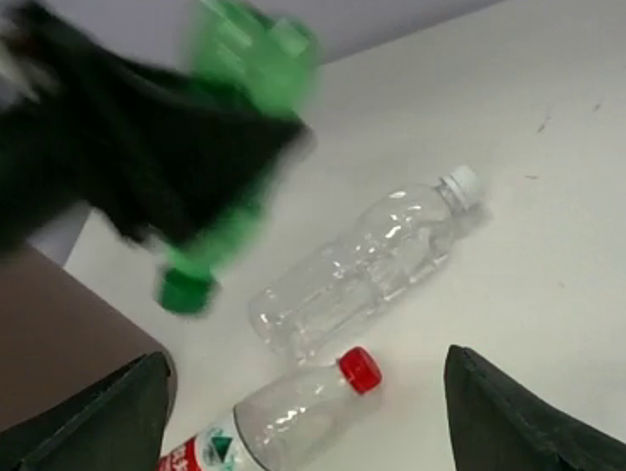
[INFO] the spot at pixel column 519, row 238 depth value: 0.50 metres
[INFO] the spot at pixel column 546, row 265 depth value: 0.48 metres
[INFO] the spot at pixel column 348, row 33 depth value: 0.79 metres
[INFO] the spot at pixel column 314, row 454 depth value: 0.48 metres
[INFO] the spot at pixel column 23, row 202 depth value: 0.27 metres
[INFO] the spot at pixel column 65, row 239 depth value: 0.94 metres
